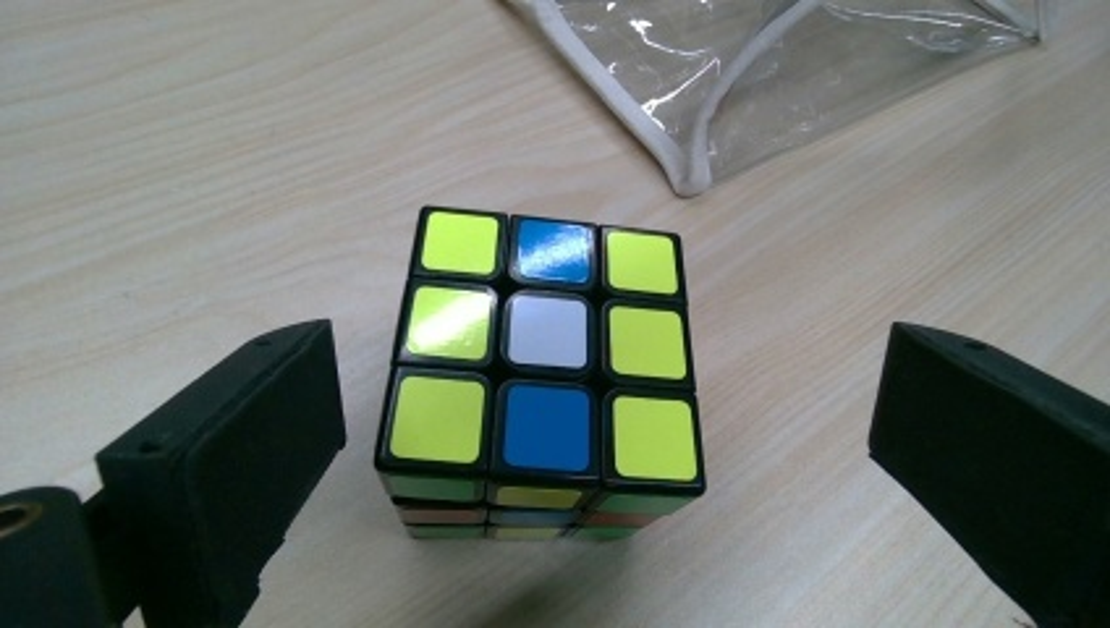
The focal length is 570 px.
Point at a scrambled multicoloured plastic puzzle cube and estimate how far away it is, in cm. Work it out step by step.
Position in the image: (540, 435)
Edges: (393, 372), (692, 372)
Size in the image = 692 - 393 = 299 px
Real size ~ 5.4 cm
Distance = focal length * real size / size in the image = 570 * 5.4 / 299 = 10.3 cm
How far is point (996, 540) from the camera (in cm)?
7.1
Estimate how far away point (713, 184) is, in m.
0.211
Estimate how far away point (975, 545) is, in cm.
7.4
